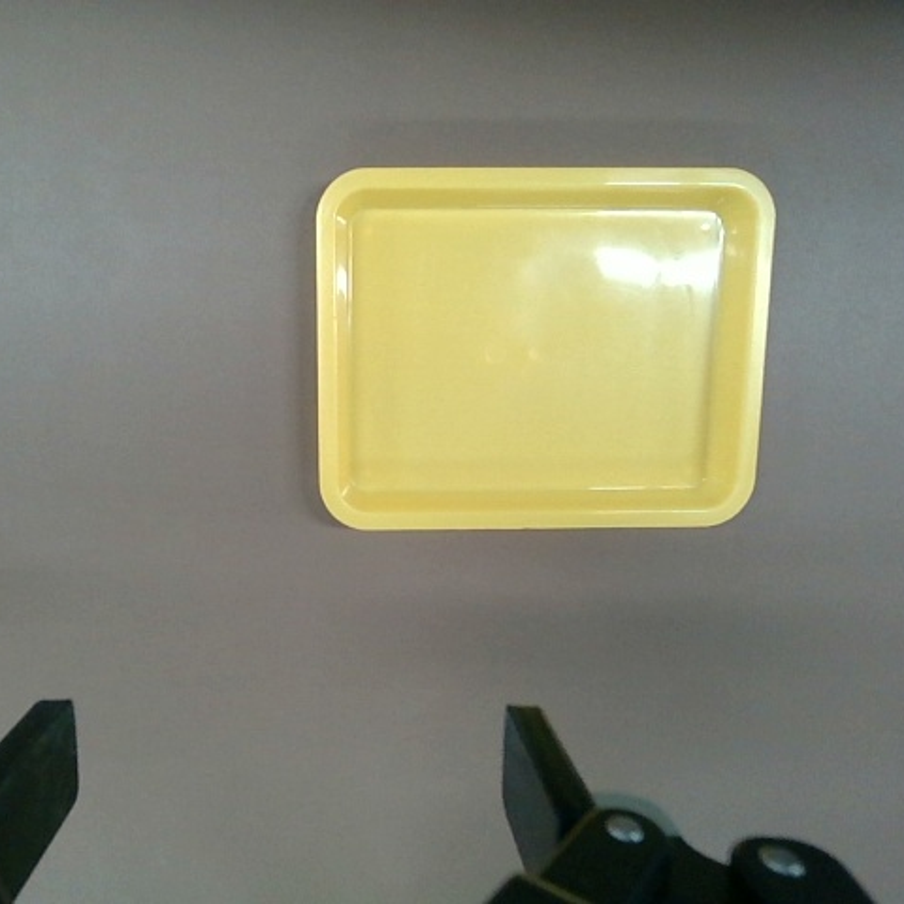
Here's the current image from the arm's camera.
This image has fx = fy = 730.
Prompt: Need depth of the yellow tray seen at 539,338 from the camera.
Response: Around 56.2 centimetres.

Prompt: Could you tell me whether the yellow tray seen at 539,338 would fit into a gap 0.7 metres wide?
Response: Yes.

